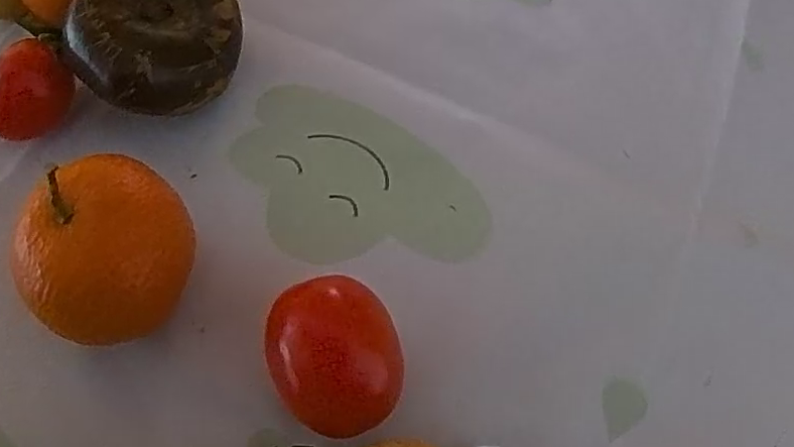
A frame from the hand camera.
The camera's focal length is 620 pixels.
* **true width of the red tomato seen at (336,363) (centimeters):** 2.5
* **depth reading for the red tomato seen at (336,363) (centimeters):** 11.2
